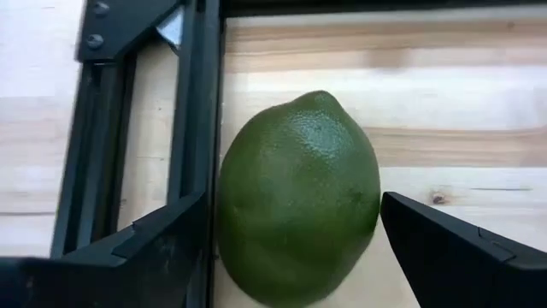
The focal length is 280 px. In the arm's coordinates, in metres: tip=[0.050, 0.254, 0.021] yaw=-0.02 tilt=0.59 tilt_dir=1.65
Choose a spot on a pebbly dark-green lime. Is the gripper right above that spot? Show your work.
Pebbly dark-green lime: pixel (299, 189)
Spot straight below the gripper: (300, 204)
Gap right in the picture: about 0.000 m
Gap up in the picture: about 0.004 m
Picture right, in the arm's axes = (cos(yaw), sin(yaw)) = (cos(-0.02), sin(-0.02)) = (1.000, -0.020)
Picture up, in the arm's axes = (-sin(yaw), cos(yaw)) = (0.020, 1.000)
Move = gap right * picture right + gap up * picture up = 0.000 * (1.000, -0.020) + 0.004 * (0.020, 1.000) = (0.000, 0.004) m
Goal = tip + move = (0.050, 0.254) + (0.000, 0.004) = (0.050, 0.258) m
Length of the move = sqrt(0.000^2 + 0.004^2) = 0.004 m
Lined up (within 0.02 m)? 0.004 < 0.02, so yes
